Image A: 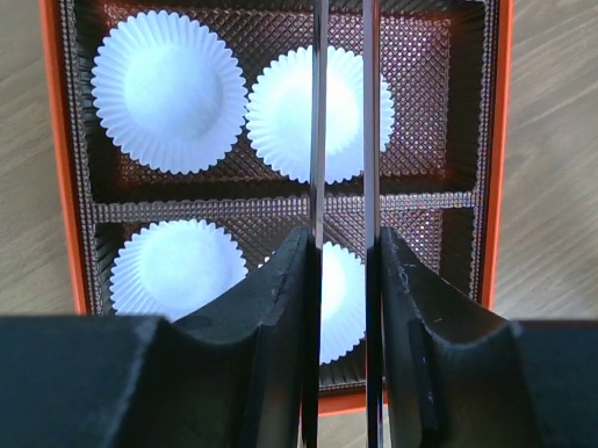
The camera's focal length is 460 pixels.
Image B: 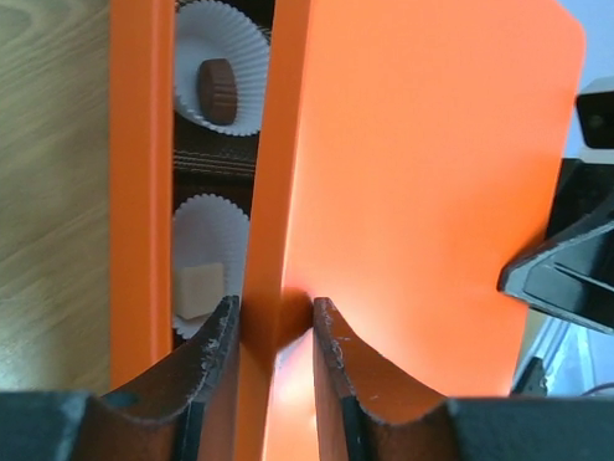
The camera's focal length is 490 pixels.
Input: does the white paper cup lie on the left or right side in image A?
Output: Left
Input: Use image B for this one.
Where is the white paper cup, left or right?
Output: Left
